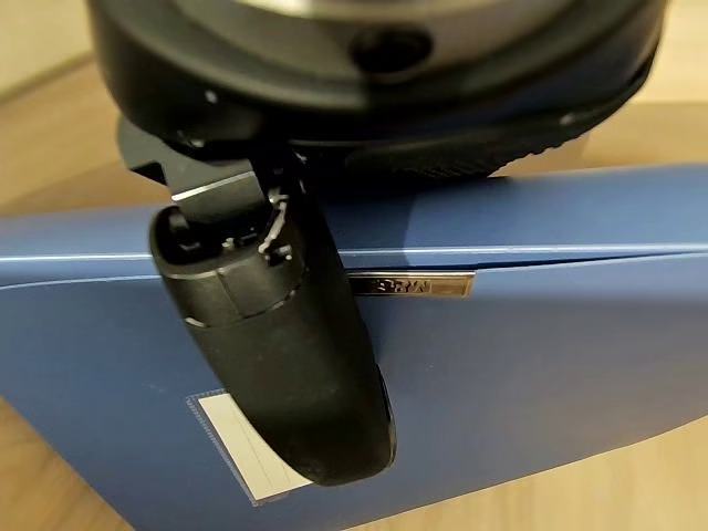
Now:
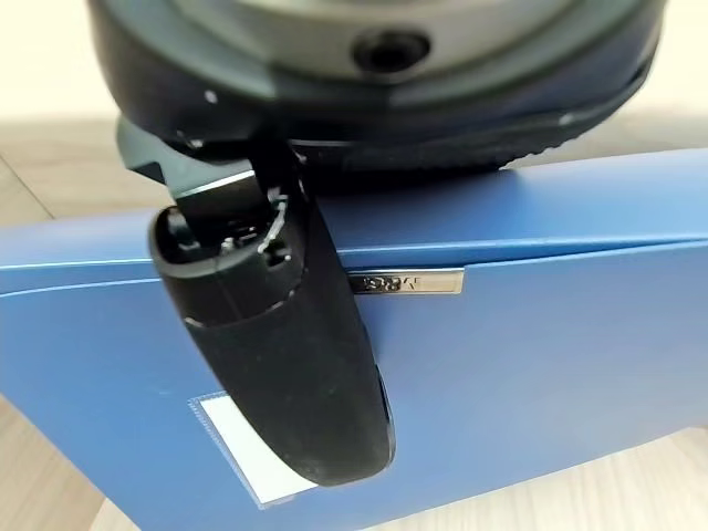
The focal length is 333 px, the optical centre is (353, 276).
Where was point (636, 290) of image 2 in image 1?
out of view
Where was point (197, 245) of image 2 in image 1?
on the gripper
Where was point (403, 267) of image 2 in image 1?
moved
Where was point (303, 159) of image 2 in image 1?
on the gripper
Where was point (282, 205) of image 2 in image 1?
on the gripper
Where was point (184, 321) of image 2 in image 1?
on the gripper
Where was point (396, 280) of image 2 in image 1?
moved
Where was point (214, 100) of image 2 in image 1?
on the gripper
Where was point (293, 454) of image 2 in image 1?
on the gripper
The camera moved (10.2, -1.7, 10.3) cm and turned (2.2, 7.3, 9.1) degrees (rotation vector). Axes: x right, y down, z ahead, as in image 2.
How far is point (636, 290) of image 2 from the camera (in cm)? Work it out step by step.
Match in image 1: out of view, so can't triangulate
Depth: about 9.6 cm
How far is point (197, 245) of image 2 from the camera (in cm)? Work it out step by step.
Match in image 1: it moves with the camera, so can't triangulate
Depth: about 6.0 cm
